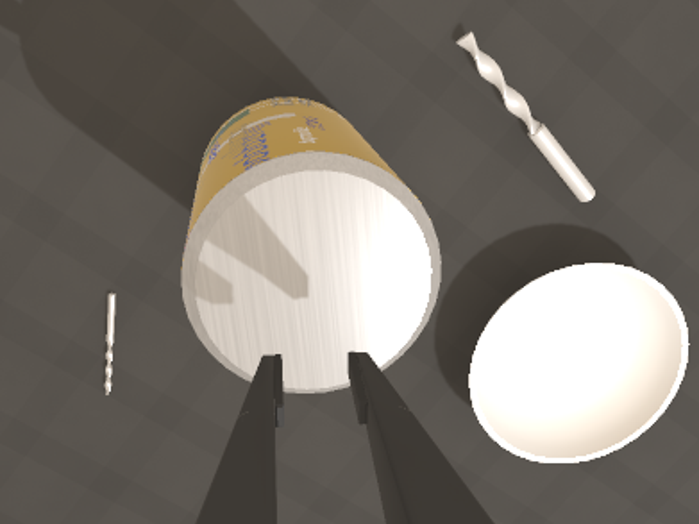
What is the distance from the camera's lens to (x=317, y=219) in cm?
17.8

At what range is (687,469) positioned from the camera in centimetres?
38.4

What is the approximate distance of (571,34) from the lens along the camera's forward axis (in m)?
0.282

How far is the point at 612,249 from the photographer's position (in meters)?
0.325

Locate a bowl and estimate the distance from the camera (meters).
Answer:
(578, 363), 0.342 meters

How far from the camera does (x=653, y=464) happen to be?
37.9 centimetres

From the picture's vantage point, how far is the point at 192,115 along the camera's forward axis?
268mm

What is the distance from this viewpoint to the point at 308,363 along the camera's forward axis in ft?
0.638

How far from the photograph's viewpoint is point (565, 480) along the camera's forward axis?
0.374m

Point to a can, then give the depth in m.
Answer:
[304,247], 0.181 m

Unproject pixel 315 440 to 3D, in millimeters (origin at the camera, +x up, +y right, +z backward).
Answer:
(-88, -18, -339)
